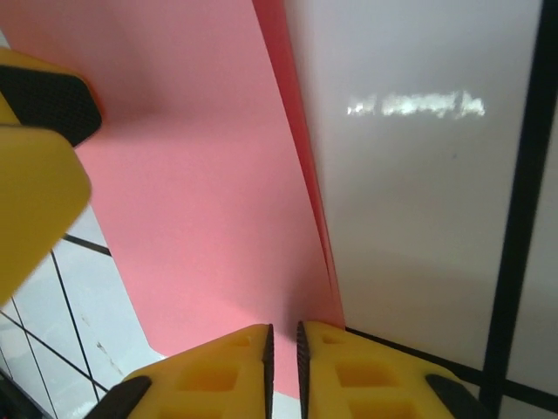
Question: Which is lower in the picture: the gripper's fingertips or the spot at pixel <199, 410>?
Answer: the spot at pixel <199, 410>

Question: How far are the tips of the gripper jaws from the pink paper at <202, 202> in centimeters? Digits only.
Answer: 4.4

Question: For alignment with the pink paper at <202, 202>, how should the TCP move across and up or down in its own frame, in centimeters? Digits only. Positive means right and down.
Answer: (-2.3, -3.2)

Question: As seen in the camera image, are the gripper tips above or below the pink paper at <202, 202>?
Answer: below

